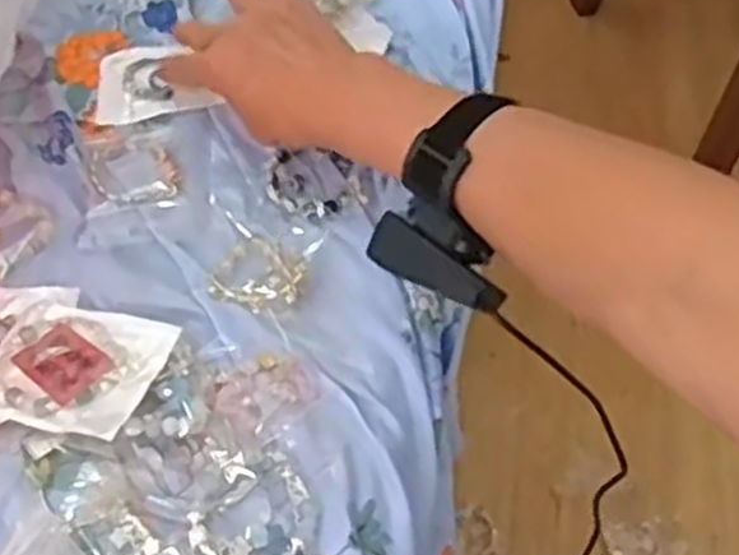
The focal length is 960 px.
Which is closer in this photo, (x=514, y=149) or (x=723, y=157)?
(x=514, y=149)

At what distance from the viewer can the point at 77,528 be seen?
1.477 ft

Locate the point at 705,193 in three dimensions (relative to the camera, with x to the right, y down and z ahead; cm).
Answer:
(12.3, -3.1, 36.4)

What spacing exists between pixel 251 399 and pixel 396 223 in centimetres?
11.9

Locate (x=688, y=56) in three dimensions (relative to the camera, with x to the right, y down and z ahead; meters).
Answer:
(0.533, -0.372, 1.647)

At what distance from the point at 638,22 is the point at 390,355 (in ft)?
4.312

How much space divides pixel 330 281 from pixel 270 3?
175 millimetres

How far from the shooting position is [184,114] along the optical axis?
63.1 centimetres

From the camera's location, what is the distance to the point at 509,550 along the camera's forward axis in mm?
1168

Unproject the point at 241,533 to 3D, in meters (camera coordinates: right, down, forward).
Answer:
(-0.063, 0.124, 0.468)

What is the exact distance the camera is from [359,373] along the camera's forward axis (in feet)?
1.688

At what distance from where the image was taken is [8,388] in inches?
19.64

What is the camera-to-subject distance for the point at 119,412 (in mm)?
487

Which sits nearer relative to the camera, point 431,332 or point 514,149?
point 514,149

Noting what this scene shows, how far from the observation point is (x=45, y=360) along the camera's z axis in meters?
0.509

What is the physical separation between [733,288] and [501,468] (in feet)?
2.941

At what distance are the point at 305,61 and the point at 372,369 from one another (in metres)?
0.174

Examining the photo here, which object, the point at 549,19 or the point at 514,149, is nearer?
the point at 514,149

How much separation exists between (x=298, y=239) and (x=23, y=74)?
25.4 centimetres

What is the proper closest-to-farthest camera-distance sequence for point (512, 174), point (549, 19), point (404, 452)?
point (512, 174)
point (404, 452)
point (549, 19)

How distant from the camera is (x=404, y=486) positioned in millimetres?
486

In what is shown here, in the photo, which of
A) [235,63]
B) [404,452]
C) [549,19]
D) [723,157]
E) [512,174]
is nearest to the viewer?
[512,174]

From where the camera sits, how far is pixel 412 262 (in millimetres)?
485
